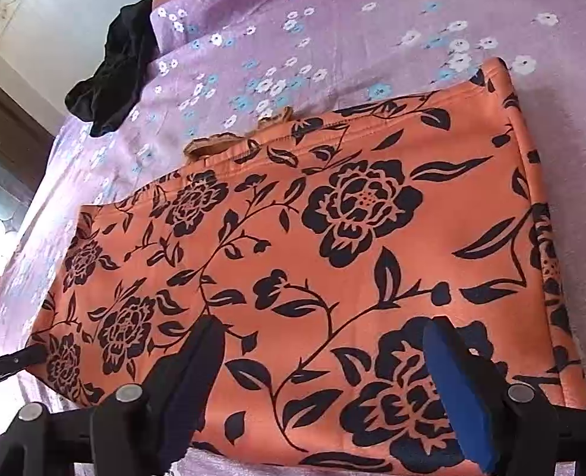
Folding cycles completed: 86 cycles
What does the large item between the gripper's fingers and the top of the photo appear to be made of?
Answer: Printed fabric
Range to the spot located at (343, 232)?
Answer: around 0.219m
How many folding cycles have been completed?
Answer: A total of 86 folding cycles have been completed.
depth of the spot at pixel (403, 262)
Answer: around 0.184m
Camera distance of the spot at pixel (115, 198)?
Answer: around 0.488m
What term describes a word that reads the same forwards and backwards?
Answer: Such a word is called a palindrome.
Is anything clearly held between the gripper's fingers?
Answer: No, the fingers are apart, and nothing is clearly held between them.
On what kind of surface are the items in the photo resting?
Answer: They are resting on a light purple cloth printed with white and blue flowers.
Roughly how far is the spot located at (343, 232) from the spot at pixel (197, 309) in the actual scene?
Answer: around 0.113m
